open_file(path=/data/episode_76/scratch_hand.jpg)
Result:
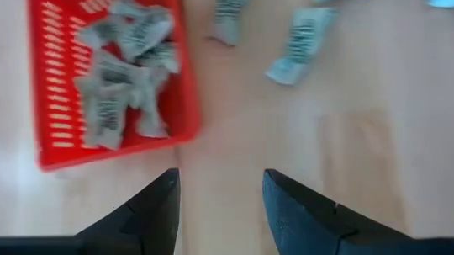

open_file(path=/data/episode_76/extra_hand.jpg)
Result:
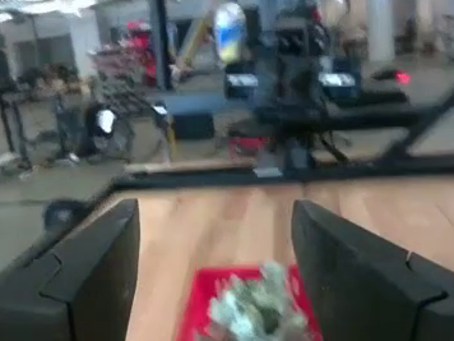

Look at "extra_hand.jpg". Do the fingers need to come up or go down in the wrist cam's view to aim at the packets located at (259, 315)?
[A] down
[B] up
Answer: A
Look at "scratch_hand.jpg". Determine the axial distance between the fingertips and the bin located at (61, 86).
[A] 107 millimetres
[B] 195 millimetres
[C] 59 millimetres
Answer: A
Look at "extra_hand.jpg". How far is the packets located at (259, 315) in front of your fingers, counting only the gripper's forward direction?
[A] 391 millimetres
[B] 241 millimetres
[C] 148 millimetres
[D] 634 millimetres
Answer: C
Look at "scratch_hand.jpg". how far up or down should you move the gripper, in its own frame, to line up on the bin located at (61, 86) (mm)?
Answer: 18 millimetres up.
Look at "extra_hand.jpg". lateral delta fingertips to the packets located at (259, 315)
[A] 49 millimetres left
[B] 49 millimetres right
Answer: B
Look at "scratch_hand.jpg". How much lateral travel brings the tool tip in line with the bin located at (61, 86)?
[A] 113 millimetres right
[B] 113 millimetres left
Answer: B
